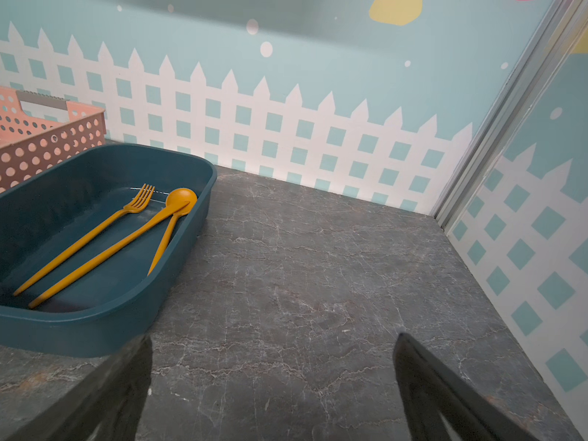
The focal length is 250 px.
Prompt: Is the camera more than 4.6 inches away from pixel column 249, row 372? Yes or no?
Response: yes

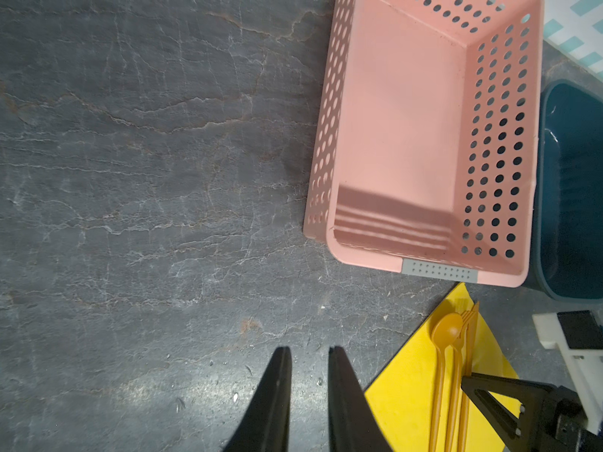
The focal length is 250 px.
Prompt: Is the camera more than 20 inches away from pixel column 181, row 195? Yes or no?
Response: no

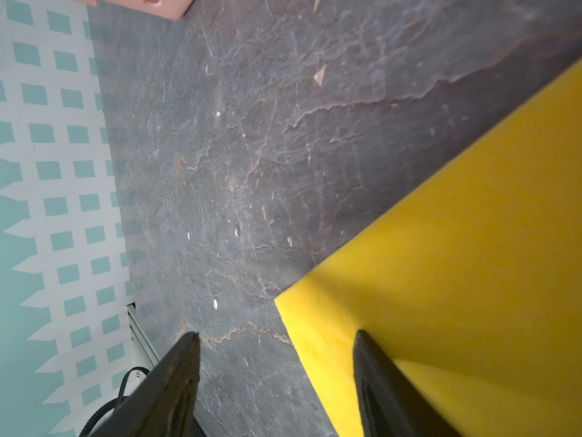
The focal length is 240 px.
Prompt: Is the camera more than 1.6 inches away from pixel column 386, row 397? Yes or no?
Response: yes

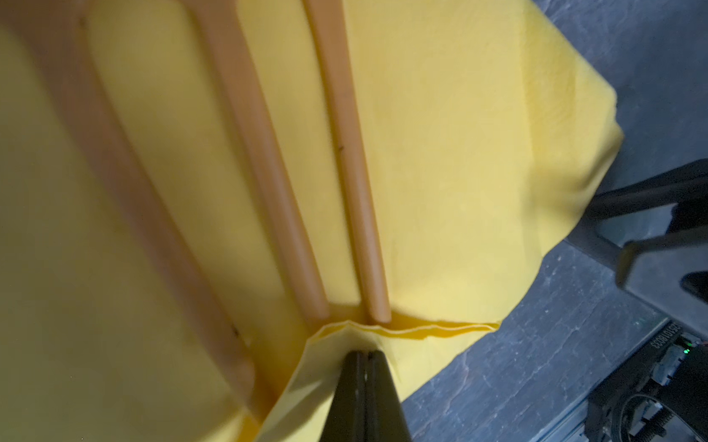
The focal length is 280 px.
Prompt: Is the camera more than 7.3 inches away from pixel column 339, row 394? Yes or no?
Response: no

